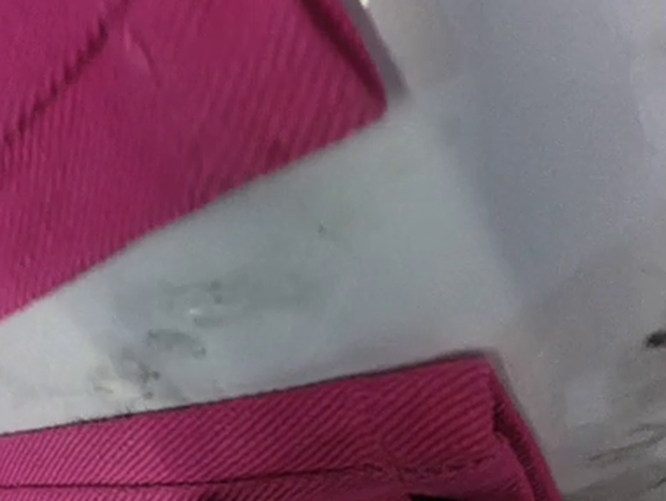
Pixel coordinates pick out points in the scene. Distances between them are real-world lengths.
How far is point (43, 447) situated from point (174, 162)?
0.082 meters

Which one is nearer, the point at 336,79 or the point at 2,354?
the point at 336,79

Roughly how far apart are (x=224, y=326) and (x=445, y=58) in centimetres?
4.6

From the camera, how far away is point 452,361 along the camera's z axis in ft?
0.256

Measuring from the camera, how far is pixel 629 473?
88mm

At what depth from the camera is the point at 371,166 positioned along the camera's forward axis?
63 mm

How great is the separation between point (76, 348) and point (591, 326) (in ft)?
0.248

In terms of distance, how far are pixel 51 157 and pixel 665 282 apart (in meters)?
0.076

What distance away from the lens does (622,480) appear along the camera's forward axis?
0.090m

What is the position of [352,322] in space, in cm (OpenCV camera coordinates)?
(0.2, 0.9, 7.7)

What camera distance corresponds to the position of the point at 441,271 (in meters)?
0.070

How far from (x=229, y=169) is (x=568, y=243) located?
0.127 feet

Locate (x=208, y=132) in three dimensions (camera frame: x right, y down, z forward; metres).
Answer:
(-0.013, -0.012, 0.062)

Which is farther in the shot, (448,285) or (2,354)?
(2,354)

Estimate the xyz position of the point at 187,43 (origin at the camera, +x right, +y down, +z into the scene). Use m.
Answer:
(-0.014, -0.020, 0.056)

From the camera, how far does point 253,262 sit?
0.073m

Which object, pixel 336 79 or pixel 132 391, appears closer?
pixel 336 79

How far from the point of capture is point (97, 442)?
105 mm

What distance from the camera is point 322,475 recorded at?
95 millimetres

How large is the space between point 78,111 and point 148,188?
0.040 ft

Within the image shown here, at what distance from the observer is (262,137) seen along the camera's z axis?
0.062m
